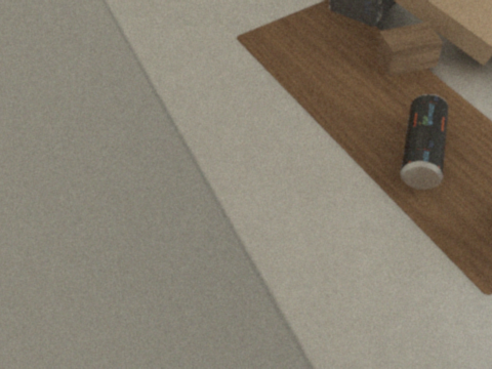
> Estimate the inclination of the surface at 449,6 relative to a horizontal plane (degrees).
Approximately 19°
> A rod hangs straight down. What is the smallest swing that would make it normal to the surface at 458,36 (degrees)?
Approximately 90°
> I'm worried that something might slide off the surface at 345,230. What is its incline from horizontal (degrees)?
Approximately 0°
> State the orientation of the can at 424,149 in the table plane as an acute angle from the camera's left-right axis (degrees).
Approximately 74°
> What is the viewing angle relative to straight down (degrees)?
Approximately 39°
